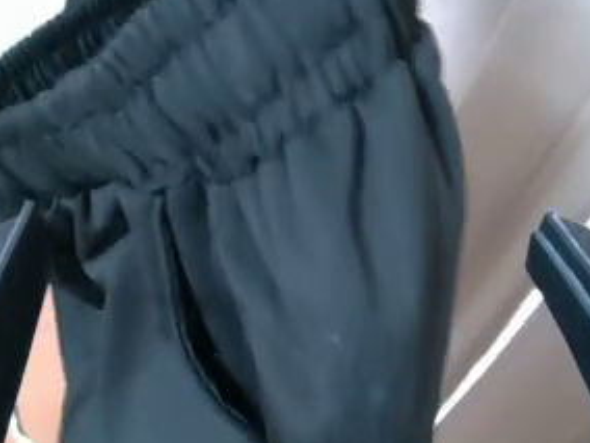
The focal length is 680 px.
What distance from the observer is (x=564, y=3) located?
76.3 cm

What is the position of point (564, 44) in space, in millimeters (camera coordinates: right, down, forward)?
(295, -194, 776)

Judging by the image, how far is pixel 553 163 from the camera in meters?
0.832

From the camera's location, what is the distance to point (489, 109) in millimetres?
874

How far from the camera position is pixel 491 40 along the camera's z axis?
0.857m

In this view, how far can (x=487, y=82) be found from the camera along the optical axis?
0.869m

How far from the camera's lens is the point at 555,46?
30.83 inches

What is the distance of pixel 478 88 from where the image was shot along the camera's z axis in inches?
34.74

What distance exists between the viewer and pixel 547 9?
0.782 meters

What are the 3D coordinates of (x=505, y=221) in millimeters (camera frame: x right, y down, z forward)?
(276, 1, 909)

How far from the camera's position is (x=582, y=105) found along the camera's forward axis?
0.793 metres
